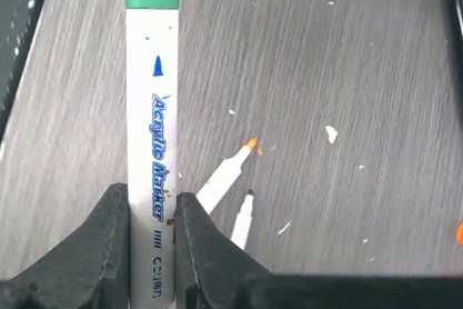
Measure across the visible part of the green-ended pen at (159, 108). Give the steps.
True span ~ 1.2 cm
Endpoints: (127, 108), (177, 109)
Span in the image = sqrt((177 - 127)**2 + (109 - 108)**2) = 50 px
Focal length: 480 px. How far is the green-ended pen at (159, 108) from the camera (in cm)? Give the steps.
Distance = focal length * true span / span in the image = 480 * 1.2 / 50 = 11.5 cm
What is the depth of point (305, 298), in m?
0.03
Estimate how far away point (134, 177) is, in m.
0.12
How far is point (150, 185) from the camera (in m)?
0.12
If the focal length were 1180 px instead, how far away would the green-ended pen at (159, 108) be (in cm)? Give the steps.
Distance = focal length * true span / span in the image = 1180 * 1.2 / 50 = 28.3 cm
